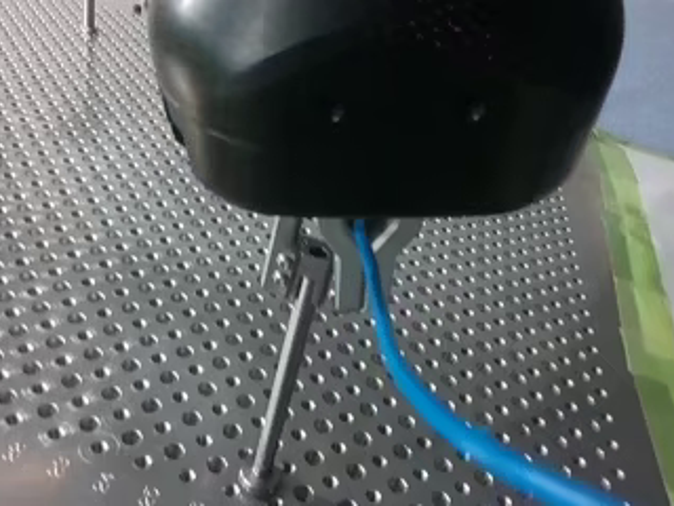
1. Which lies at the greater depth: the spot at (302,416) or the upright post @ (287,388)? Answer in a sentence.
Of the two, the spot at (302,416) and the upright post @ (287,388), the farther is the spot at (302,416).
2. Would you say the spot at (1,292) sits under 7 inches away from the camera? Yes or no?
no
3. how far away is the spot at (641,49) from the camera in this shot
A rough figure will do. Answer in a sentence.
The spot at (641,49) lies at roughly 41 inches from the camera.
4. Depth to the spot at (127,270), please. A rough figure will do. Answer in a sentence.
The spot at (127,270) is at a depth of 15 inches.
